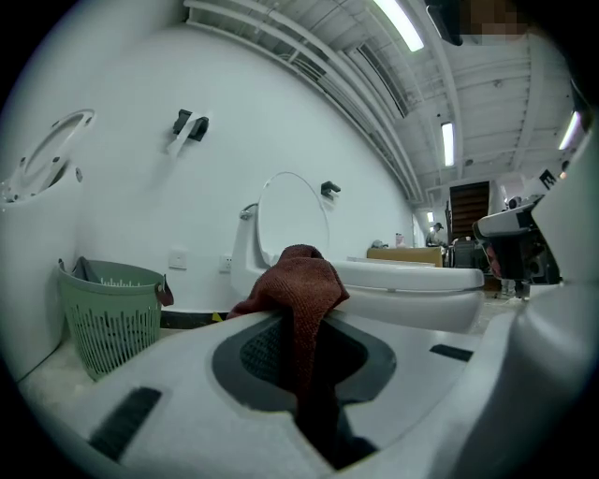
[request] If you measured from the camera, would the spot at x=239, y=142 or the spot at x=410, y=223 be closer?
1: the spot at x=239, y=142
2: the spot at x=410, y=223
[reply] 1
[request] Find the depth of the spot at x=346, y=221.
1: 145cm
2: 90cm
[reply] 1
[request] How far away does the spot at x=378, y=205 sit from the point where this was shot?
1: 113cm
2: 207cm
[reply] 2
